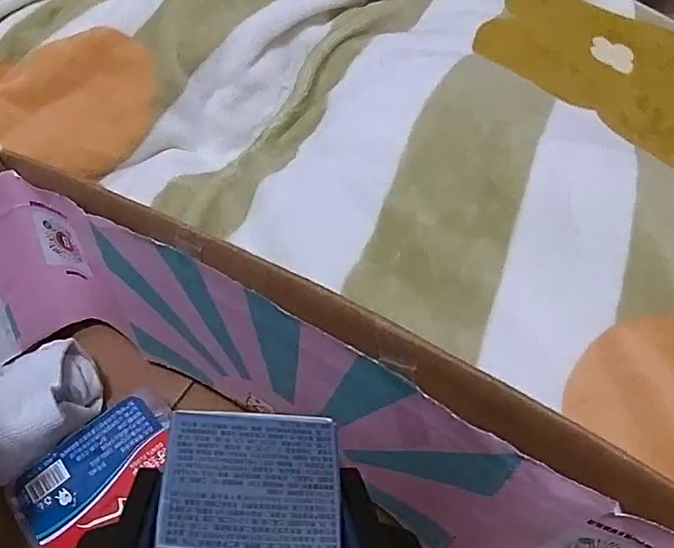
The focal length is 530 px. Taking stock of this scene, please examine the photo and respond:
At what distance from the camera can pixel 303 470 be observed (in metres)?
0.10

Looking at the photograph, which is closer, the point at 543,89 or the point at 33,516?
the point at 33,516

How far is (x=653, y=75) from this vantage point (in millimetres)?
404

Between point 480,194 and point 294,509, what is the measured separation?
237mm

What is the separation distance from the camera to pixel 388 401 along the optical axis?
0.449ft

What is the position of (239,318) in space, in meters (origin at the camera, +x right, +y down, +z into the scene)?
(-0.029, 0.013, 0.158)

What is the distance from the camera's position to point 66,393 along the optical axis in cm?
18.7

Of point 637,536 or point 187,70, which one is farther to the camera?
point 187,70

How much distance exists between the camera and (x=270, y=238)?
0.929 ft

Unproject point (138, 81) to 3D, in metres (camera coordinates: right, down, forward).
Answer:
(-0.131, -0.138, 0.335)

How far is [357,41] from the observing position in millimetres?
385

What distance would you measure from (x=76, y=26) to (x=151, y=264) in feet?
0.98

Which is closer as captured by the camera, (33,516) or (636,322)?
(33,516)

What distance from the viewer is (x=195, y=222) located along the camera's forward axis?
0.29m

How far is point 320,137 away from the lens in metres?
0.34

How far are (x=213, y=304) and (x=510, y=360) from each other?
0.478ft

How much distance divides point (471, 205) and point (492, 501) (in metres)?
0.19

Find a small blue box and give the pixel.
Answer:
(248,488)

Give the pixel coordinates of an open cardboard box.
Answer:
(498,392)
